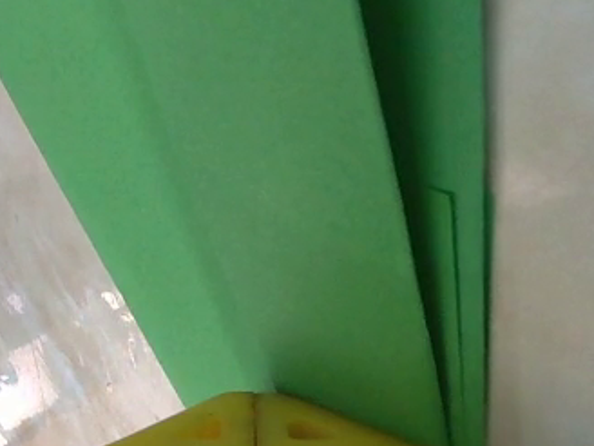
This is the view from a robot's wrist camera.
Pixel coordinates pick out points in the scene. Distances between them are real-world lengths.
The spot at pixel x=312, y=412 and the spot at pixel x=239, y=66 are 41 mm apart.
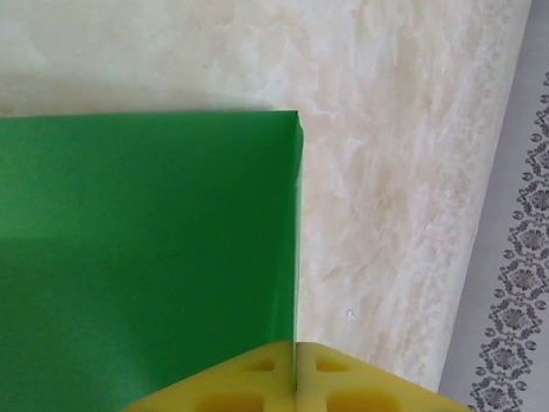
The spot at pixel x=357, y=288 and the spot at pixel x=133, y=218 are 179 mm apart.
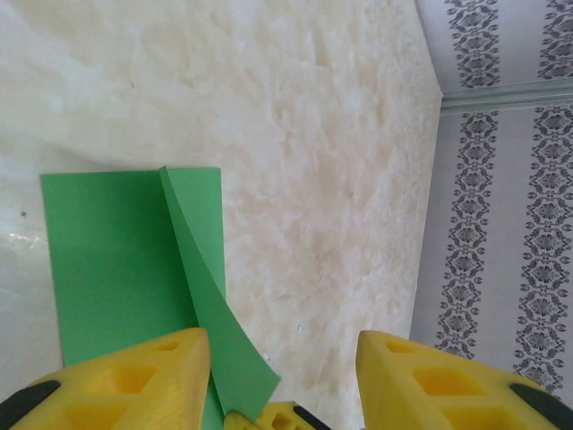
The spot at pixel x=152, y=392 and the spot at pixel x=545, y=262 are 766 mm apart.
